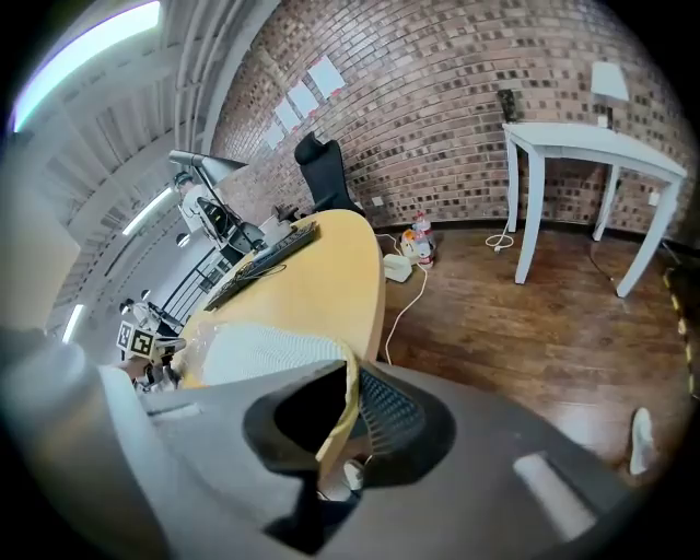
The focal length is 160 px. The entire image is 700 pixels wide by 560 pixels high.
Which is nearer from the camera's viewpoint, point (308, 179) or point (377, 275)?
point (377, 275)

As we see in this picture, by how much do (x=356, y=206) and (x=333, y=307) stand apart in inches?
45.98

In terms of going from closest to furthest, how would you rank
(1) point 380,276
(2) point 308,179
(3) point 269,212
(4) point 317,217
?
(1) point 380,276, (4) point 317,217, (2) point 308,179, (3) point 269,212

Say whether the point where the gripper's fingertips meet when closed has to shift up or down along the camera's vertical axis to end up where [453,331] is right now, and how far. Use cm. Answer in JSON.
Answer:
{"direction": "down", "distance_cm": 23.0}

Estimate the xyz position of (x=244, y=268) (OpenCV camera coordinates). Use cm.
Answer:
(-32.0, -3.1, 44.4)

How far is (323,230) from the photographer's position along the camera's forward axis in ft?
1.363

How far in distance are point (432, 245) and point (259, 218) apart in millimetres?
3233

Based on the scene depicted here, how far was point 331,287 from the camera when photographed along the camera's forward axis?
228mm

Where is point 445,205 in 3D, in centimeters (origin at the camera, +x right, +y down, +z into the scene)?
(77.1, -60.4, 117.7)

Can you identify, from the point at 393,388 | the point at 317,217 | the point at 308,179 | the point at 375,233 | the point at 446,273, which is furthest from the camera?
the point at 375,233

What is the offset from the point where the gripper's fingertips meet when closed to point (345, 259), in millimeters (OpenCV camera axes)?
(-3, -84, 156)

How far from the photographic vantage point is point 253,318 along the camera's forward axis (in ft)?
0.908

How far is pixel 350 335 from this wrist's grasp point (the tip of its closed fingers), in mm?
53

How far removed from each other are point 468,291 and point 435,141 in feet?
3.342

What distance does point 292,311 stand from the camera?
23.3 cm

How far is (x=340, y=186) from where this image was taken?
1063mm

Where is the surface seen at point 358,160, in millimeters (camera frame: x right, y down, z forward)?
(59, -1028, 1247)

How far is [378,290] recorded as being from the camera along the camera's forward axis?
0.184 metres

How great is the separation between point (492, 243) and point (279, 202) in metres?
2.663

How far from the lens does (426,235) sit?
43.10 inches

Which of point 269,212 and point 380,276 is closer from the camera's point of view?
point 380,276

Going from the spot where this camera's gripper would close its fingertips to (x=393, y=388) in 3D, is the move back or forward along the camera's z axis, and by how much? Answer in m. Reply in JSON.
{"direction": "back", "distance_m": 0.032}

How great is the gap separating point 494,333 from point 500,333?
1.13 inches

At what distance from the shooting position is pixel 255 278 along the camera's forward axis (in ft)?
1.370

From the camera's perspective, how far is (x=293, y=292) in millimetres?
267

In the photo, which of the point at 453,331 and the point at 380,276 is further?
the point at 453,331

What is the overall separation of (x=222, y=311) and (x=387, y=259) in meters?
1.064
